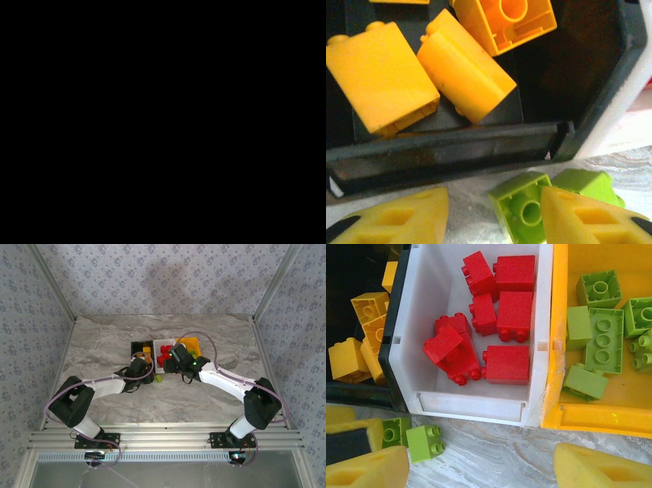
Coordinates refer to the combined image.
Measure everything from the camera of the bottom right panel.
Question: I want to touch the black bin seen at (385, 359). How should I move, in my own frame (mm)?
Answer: 74mm to the left; 11mm up; 88mm forward.

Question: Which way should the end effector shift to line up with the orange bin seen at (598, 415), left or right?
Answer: Right.

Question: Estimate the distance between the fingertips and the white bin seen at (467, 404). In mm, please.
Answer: 91mm.

